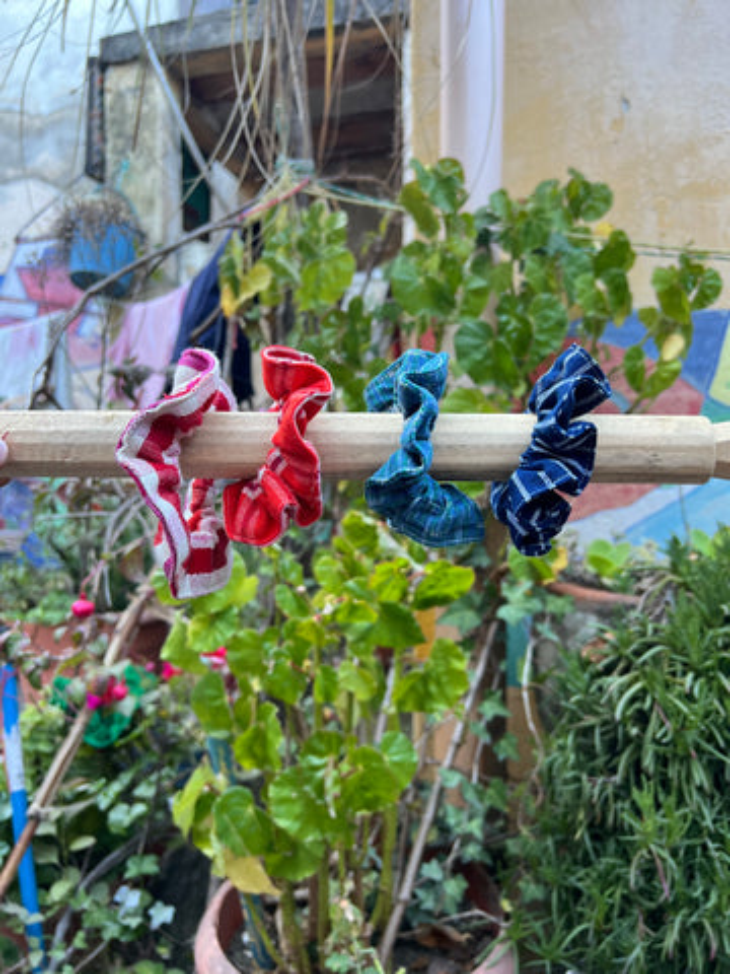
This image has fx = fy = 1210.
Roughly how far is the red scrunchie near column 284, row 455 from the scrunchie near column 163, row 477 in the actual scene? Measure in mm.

61

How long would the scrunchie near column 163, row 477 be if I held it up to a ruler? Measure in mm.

119

